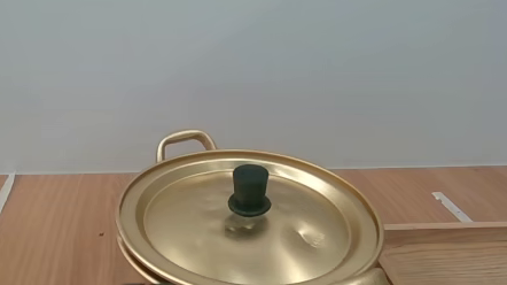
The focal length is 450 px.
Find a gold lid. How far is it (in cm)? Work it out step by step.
Location: (317, 238)
Edge pixels: (125, 192), (374, 261)
Span in pixels = sqrt((374 - 125)^2 + (261 - 192)^2) = 258 px
Physical span: about 16.4 cm
Distance = focal length * physical span / span in pixels = 450 * 16.4 / 258 = 28.6 cm
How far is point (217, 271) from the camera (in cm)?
24.3
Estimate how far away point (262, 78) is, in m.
0.451
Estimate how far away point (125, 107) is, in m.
0.458
